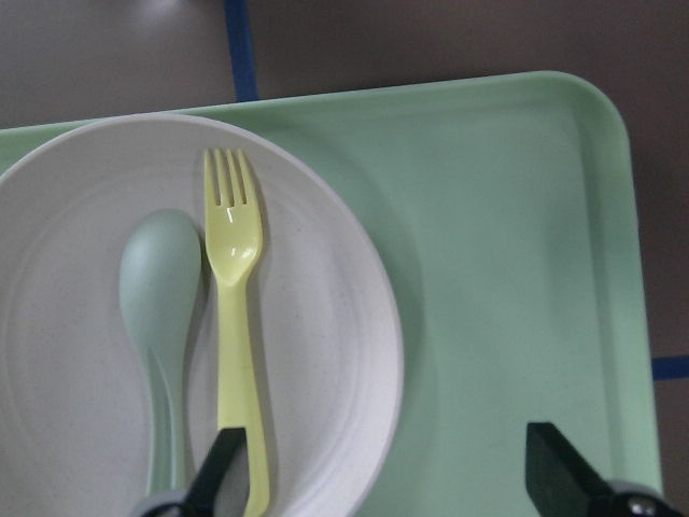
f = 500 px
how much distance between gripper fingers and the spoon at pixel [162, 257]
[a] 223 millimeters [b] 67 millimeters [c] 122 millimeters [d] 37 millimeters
[c] 122 millimeters
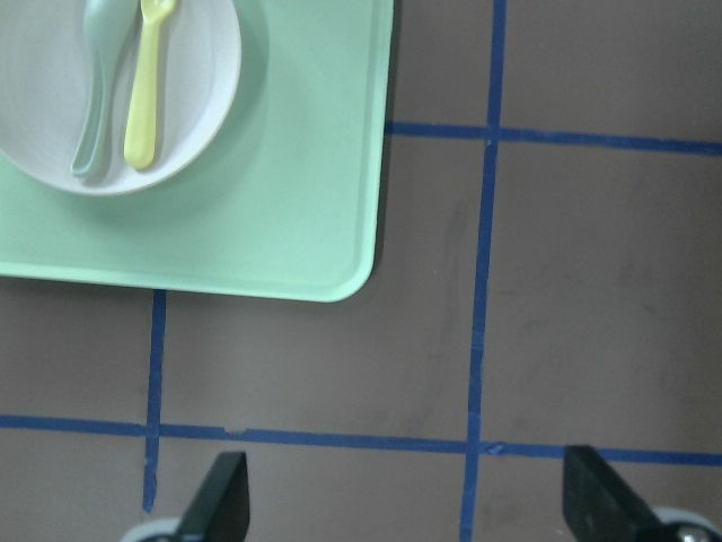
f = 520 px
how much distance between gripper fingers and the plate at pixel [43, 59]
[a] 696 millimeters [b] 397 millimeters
[b] 397 millimeters
